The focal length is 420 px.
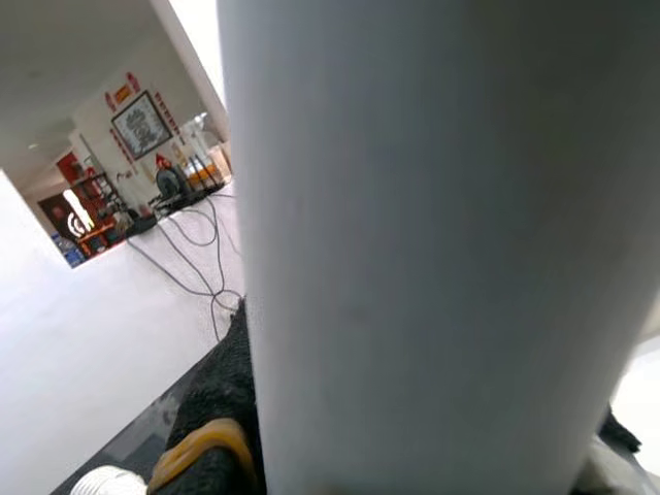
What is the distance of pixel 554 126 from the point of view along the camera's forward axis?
0.045 metres

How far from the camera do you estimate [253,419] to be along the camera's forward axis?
2.84 inches

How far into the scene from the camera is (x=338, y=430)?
6.3cm

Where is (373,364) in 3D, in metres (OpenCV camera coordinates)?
(0.006, 0.016, 0.057)

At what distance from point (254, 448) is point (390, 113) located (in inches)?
2.26

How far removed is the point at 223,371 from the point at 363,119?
0.052 meters

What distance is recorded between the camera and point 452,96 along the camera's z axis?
4.6 centimetres

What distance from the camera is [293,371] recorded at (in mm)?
63

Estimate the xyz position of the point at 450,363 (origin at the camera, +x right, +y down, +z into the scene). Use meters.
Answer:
(0.015, 0.015, 0.053)

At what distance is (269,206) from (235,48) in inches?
0.84

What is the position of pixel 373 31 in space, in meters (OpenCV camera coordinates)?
(0.005, -0.024, 0.046)

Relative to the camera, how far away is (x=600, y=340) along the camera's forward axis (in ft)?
0.180

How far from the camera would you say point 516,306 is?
5.0 centimetres

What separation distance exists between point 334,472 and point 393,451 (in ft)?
0.036

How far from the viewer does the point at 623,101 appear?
0.045m

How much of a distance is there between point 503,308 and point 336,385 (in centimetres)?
2.6

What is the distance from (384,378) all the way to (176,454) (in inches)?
1.37

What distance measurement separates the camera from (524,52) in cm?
4.4
